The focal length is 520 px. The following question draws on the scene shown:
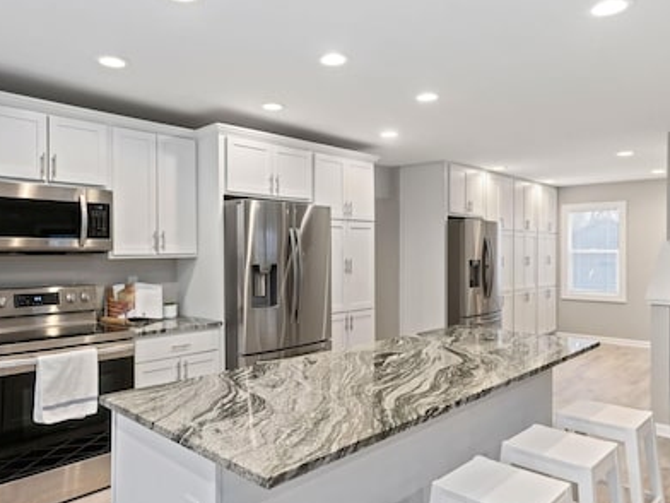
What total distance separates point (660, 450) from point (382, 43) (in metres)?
3.45

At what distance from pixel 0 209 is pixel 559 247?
766cm

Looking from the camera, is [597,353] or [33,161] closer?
[33,161]

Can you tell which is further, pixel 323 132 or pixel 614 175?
pixel 614 175

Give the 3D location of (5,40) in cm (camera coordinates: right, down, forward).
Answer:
(-157, -101, 243)

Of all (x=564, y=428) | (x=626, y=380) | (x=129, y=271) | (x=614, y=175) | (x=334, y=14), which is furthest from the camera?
(x=614, y=175)

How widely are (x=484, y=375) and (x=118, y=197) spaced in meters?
2.61

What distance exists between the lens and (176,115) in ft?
12.5

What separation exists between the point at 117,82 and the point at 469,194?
4.05m

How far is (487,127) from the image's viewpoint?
13.8 ft

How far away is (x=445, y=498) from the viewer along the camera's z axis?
5.62ft

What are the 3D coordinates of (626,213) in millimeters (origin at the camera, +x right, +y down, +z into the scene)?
(4217, -561, 7720)

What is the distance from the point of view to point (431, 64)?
2.78 m

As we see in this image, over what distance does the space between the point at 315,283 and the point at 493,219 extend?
320 cm

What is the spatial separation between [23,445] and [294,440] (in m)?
2.19

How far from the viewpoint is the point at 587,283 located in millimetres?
8147

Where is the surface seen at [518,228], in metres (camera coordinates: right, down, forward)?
(2.44, -0.31, 7.03)

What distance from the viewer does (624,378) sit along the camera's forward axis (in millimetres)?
5772

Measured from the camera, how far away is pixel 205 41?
246cm

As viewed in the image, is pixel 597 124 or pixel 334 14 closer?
pixel 334 14

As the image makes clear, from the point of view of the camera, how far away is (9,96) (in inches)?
114

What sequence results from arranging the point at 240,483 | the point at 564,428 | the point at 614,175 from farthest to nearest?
1. the point at 614,175
2. the point at 564,428
3. the point at 240,483

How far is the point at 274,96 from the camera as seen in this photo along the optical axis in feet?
10.9
